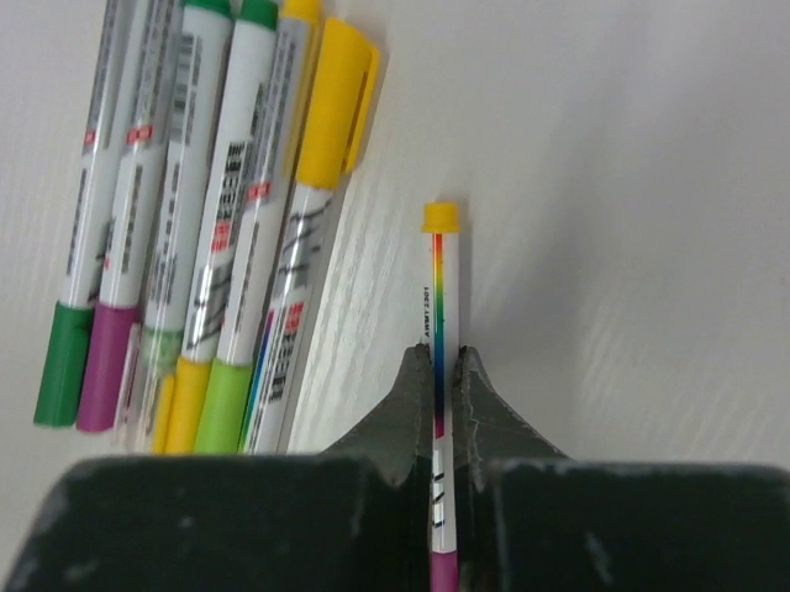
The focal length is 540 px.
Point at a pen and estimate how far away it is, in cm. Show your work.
Pixel: (140, 175)
Endpoints: (112, 213), (152, 219)
Apparent size = √((152 - 112)² + (219 - 213)²) = 40 px
Real size ≈ 1.1 cm
Distance = focal length × real size / apparent size = 540 × 1.1 / 40 = 14.8 cm
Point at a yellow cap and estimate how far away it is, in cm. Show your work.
Pixel: (351, 58)
Endpoints: (311, 99), (368, 111)
Apparent size = √((368 - 311)² + (111 - 99)²) = 58 px
Real size ≈ 1.4 cm
Distance = focal length × real size / apparent size = 540 × 1.4 / 58 = 13.0 cm
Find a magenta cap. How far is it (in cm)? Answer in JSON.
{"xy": [114, 320], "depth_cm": 15.0}
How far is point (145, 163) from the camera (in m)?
0.14
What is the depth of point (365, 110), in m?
0.14
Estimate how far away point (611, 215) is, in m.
0.14
